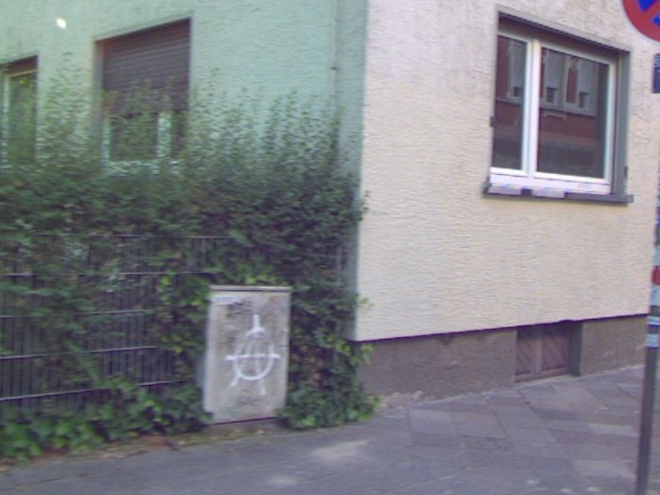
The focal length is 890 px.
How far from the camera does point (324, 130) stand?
598 centimetres

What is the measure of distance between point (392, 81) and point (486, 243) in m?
1.53

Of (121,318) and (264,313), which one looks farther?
(264,313)

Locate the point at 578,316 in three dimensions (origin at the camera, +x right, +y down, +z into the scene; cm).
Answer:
(220, 59, 786)

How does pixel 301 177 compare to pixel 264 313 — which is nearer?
pixel 264 313

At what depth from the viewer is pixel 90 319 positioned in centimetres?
472

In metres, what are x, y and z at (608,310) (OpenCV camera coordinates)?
(2.55, 0.56, 8.17)

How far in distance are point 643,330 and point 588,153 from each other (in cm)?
178

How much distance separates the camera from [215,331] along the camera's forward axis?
513 cm

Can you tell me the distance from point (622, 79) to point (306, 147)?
3484mm

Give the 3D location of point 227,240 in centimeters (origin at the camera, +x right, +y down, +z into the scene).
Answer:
(-61, -4, 529)

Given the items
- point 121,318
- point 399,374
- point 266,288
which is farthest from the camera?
point 399,374

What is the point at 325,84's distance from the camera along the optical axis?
5.96 metres

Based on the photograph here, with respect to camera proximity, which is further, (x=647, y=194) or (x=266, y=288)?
(x=647, y=194)

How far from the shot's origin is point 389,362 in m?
6.17

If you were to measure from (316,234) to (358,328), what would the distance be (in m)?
0.66

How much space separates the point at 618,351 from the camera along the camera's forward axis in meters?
8.37

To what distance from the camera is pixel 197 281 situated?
5112 mm

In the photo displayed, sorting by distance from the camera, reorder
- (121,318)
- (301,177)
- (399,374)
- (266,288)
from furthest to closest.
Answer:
1. (399,374)
2. (301,177)
3. (266,288)
4. (121,318)

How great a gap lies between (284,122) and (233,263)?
1381mm

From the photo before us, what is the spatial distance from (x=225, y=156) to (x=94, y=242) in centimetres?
154

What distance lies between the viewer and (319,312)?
5822mm

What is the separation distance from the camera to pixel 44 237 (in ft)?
15.3
